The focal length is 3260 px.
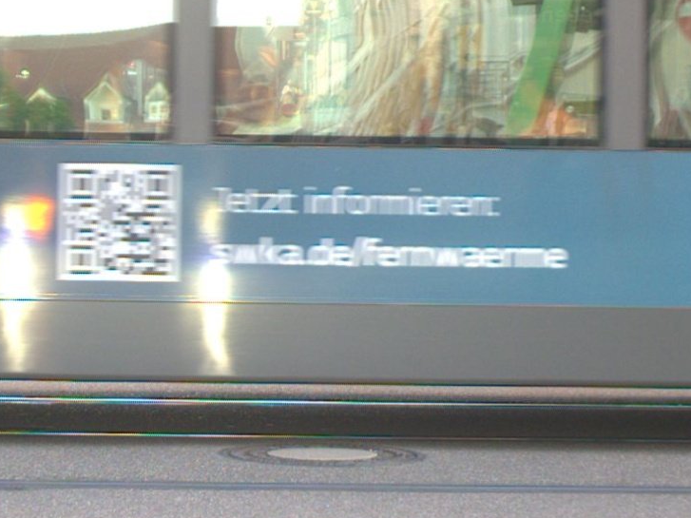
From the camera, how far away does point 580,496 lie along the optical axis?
1257cm

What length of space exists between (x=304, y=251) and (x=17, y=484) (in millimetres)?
1624

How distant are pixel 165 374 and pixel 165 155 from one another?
0.90 m

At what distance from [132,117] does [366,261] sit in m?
1.14

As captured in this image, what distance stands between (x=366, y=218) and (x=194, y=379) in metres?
0.97

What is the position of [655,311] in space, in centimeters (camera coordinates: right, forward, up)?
(128, 1357, -21)

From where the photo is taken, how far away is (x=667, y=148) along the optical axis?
1532cm

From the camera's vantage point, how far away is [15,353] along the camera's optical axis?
13.4m

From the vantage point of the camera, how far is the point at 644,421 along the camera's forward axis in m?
15.6

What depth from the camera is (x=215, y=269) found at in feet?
44.1

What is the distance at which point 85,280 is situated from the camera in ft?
44.0

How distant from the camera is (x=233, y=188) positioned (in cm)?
1345

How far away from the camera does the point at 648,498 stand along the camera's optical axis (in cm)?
1269

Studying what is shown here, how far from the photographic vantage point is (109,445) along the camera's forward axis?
14.2 metres

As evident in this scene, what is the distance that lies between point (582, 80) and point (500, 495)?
1874 millimetres

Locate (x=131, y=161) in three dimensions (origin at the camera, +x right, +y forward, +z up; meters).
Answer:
(-0.88, 13.42, 0.40)

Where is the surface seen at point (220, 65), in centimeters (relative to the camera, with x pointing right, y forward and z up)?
(-53, 1372, 81)

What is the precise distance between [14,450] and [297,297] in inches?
55.7
